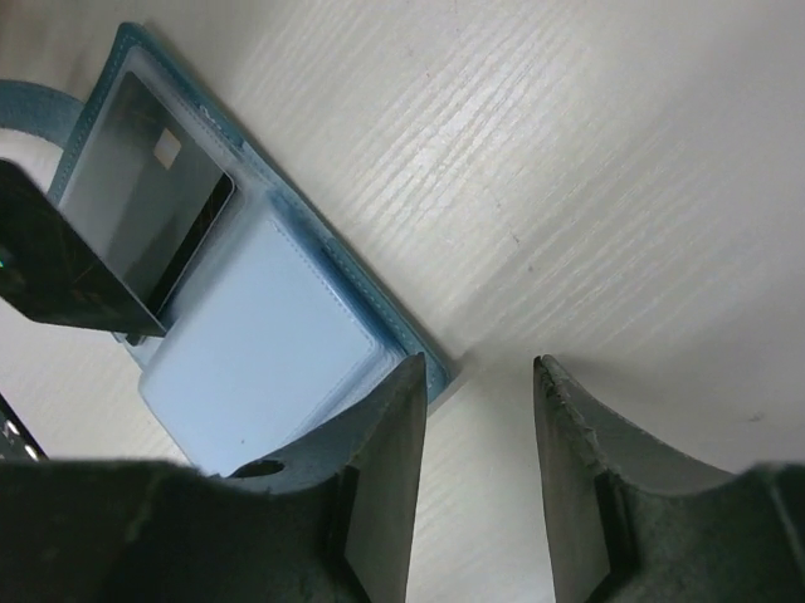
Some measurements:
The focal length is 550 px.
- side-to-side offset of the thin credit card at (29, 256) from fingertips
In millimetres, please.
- Left: 136 millimetres.
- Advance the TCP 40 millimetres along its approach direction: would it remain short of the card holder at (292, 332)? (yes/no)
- No.
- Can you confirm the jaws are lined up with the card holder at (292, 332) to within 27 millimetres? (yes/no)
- No.
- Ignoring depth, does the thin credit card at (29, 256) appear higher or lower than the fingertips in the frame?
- Higher.
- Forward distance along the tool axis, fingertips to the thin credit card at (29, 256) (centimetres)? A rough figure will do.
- 3 centimetres.
